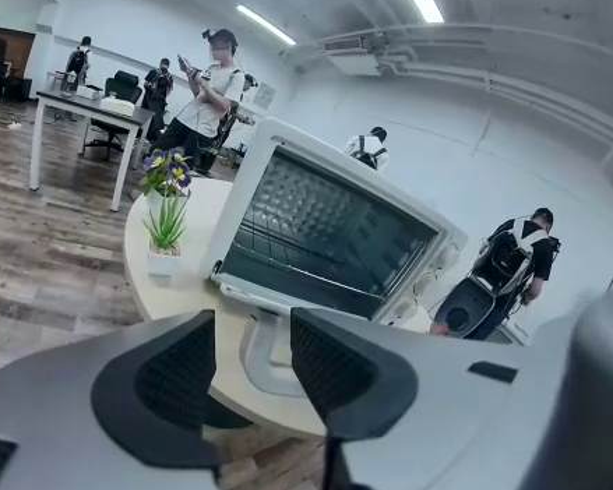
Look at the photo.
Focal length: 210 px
1. Which lies at the greater depth: pixel column 67, row 131 or pixel column 338, row 374?
pixel column 67, row 131
2. Which lies at the greater depth: pixel column 208, row 99 or pixel column 328, row 254?
pixel column 208, row 99
3. Which lies at the greater depth: pixel column 423, row 71 or pixel column 390, row 97?
pixel column 390, row 97
4. From the viewpoint of this shot, is pixel column 242, row 43 under 600 centimetres away? (yes/no)
yes
5. Distance from pixel column 328, row 254 to pixel column 67, row 131, in cm? A rough figure will do. Spell it out.
three hundred sixty-five centimetres
6. How much is the distance from pixel column 338, row 374 to pixel column 423, row 71, in cm? A rough figure will do. Spell it out.
three hundred seventy-six centimetres
7. I'd like to know the distance between pixel column 242, row 43 and pixel column 390, row 97. Measure in cm. A rough figure will do. Spell it out.
three hundred twenty-nine centimetres
